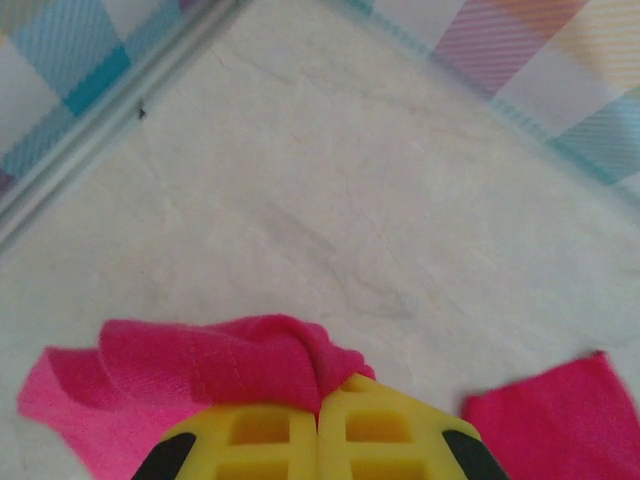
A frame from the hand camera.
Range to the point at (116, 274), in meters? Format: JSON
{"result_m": 0.346}
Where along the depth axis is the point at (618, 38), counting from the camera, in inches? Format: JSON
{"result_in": 13.1}
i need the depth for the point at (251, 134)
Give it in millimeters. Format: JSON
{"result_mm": 390}
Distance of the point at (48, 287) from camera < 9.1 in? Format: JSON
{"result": false}
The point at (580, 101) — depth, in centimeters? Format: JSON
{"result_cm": 39.8}
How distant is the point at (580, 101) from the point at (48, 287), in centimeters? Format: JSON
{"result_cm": 53.8}
